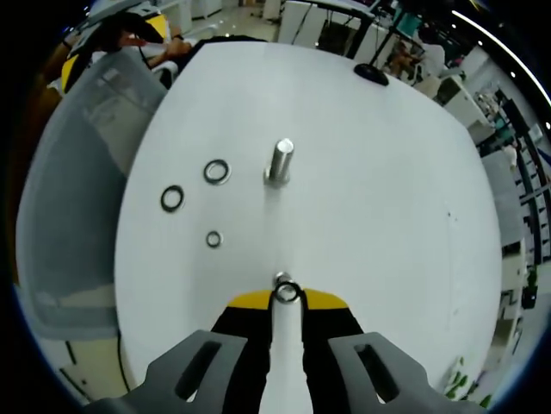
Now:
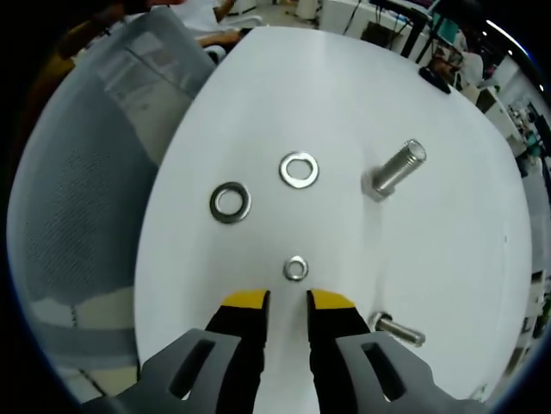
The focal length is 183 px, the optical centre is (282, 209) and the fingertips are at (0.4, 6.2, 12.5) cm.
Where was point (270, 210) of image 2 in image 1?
[199, 201]
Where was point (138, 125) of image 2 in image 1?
[110, 143]
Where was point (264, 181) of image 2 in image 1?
[194, 181]
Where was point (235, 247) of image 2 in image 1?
[177, 228]
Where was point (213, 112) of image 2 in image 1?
[164, 132]
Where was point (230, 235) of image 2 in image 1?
[173, 220]
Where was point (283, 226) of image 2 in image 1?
[206, 211]
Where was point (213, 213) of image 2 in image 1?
[162, 206]
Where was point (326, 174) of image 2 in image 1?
[237, 172]
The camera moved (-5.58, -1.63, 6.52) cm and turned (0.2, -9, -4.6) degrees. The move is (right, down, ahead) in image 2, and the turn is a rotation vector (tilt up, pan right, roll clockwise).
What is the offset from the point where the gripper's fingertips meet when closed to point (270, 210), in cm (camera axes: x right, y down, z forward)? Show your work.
Match in image 1: (199, 201)
Lens distortion: too large to triangulate
Depth ≈ 14.7 cm
Right of the camera = (x − centre x) × depth ÷ focal length = (270 − 282) × 14.7 ÷ 183 = -1.0 cm
Down from the camera = (y − centre y) × depth ÷ focal length = (210 − 209) × 14.7 ÷ 183 = 0.1 cm
Offset = (right, down, depth) − fingertips = (-1.0, 0.1, 14.7) − (0.4, 6.2, 12.5) = (-1.4, -6.1, 2.2) cm
Between the fingers? no
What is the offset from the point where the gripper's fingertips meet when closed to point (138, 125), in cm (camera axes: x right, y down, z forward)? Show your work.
Match in image 1: (110, 143)
Lens distortion: too large to triangulate
Depth ≈ 17.0 cm
Right of the camera ≈ -19.5 cm
Down from the camera ≈ -11.4 cm
Offset = (right, down, depth) − fingertips = (-19.5, -11.4, 17.0) − (0.4, 6.2, 12.5) = (-19.9, -17.6, 4.5) cm
Between the fingers? no
